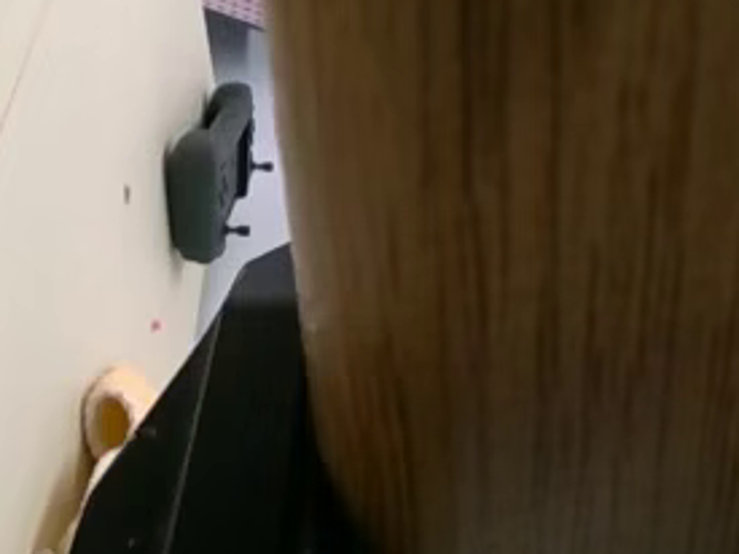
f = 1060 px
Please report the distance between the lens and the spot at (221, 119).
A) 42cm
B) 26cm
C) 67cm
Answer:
C)
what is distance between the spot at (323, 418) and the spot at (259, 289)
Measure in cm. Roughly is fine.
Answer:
2cm
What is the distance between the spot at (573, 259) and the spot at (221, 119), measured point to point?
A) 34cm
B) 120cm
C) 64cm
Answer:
C)
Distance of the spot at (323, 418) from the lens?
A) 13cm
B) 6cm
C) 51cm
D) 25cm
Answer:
B)
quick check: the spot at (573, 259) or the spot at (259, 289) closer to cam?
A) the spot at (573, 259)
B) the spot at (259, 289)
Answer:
A)
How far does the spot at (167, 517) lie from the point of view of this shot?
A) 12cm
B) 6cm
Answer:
B)
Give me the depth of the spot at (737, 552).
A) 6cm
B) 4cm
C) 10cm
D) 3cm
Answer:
A)
